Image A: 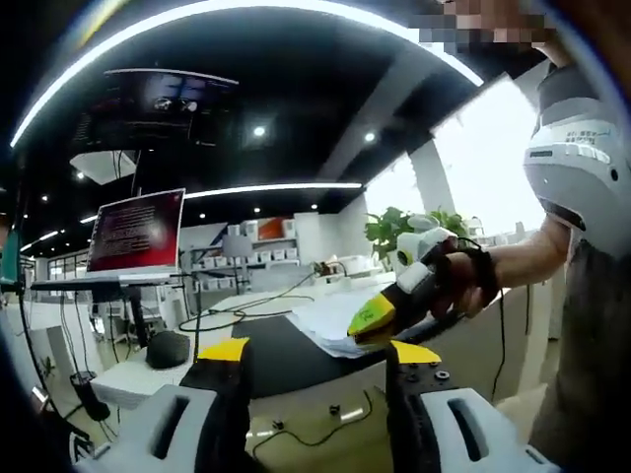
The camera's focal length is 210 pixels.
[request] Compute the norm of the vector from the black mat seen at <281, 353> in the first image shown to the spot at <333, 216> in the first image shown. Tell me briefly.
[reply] 5.62 meters
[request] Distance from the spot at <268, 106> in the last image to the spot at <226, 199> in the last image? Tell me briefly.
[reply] Just about 3.05 meters.
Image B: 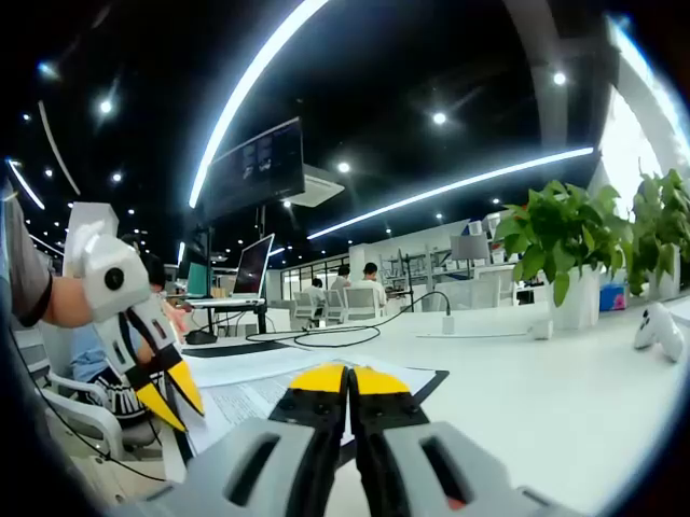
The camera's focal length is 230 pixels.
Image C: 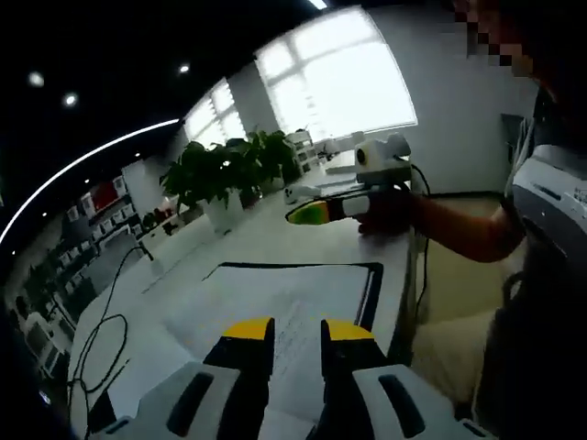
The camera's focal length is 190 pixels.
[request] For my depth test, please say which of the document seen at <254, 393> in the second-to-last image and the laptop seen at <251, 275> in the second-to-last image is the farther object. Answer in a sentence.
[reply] The laptop is the farther one.
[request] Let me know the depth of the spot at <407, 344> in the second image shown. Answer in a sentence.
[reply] I'd say 0.48 meters.
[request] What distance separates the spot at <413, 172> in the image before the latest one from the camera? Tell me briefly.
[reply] Roughly 3.72 meters from the viewpoint.
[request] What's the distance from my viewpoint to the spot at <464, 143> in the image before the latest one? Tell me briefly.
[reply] 2.78 meters or so.
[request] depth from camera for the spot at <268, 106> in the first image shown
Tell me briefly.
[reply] About 2.18 meters.
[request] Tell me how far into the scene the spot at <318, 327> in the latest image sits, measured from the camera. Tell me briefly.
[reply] Approximately 0.18 meters.
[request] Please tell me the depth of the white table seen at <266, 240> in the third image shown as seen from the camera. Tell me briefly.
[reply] 0.43 meters or so.
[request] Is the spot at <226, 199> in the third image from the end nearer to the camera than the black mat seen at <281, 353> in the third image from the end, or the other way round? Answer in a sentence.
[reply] The black mat seen at <281, 353> in the third image from the end is closer.
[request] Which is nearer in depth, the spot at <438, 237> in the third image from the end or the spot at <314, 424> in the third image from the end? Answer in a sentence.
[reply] The spot at <314, 424> in the third image from the end sits closer.
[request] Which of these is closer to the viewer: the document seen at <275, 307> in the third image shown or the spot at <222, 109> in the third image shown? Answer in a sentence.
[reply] The document seen at <275, 307> in the third image shown is closer to the camera.
